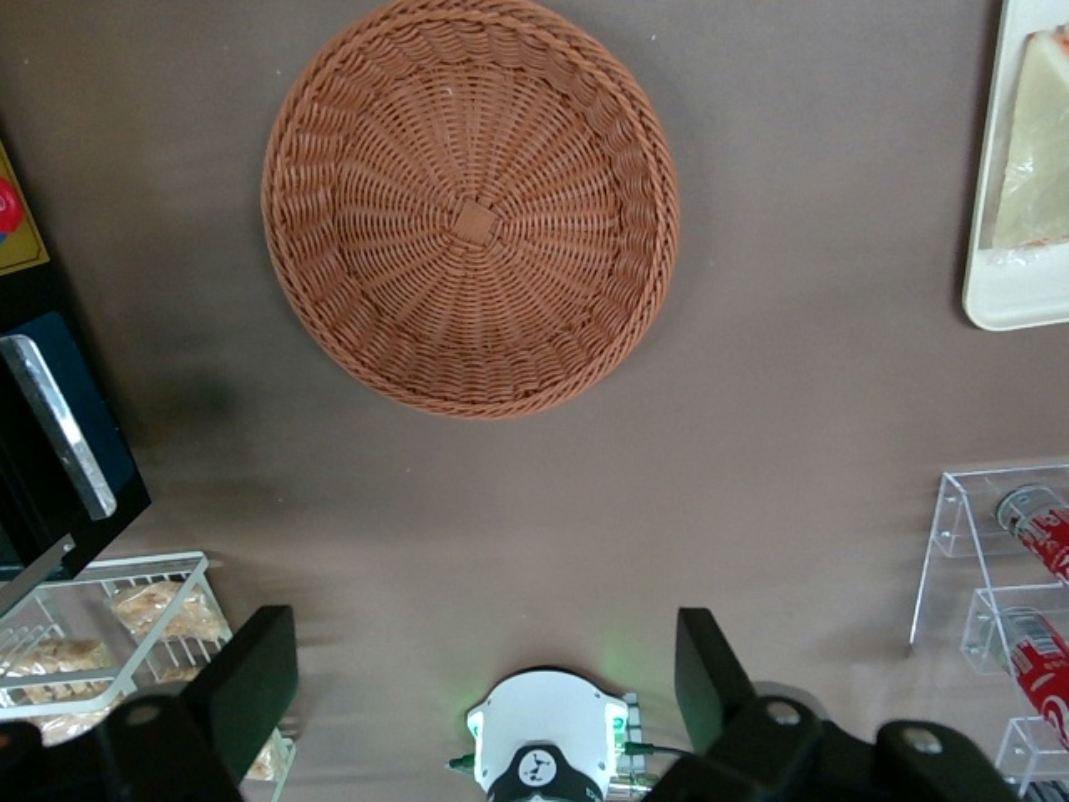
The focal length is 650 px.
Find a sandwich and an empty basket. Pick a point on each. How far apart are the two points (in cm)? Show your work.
Sandwich: at (1036, 144), depth ≈ 46.2 cm
Empty basket: at (471, 204), depth ≈ 48.5 cm
Difference in the image plane ≈ 40.8 cm
Depth difference = 48.5 - 46.2 = 2.3 cm
Straight-line distance = √(difference in the image plane² + depth difference²) = √(40.8² + 2.3²) = 40.9 cm
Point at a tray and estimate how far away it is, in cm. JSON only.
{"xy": [1003, 299], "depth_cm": 51.4}
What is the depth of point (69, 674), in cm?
53.6
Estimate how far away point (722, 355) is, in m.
0.55
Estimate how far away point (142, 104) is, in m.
0.47
